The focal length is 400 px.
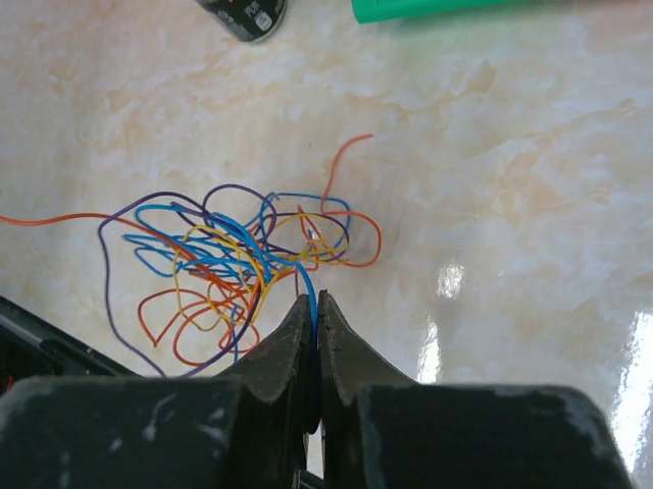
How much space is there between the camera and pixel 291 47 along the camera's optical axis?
314mm

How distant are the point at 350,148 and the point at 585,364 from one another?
19.2cm

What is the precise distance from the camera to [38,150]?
458 mm

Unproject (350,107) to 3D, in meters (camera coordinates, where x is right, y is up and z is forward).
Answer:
(0.017, 0.100, 0.285)

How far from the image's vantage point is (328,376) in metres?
0.077

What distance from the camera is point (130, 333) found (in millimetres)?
359

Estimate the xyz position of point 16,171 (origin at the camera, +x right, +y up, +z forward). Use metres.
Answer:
(-0.371, 0.091, 0.473)

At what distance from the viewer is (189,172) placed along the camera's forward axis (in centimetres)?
34.8

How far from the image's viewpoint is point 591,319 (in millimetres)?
208

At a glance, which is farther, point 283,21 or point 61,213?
point 61,213

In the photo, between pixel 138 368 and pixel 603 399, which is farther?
pixel 138 368

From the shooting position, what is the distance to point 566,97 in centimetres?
22.5

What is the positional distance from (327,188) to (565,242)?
6.02 inches

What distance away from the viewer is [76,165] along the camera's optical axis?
42.3 cm

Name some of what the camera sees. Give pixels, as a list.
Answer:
- blue strand (310, 290)

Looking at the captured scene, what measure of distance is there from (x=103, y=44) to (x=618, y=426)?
545 mm

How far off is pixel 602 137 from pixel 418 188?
10.3cm

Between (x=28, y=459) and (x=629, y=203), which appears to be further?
(x=629, y=203)
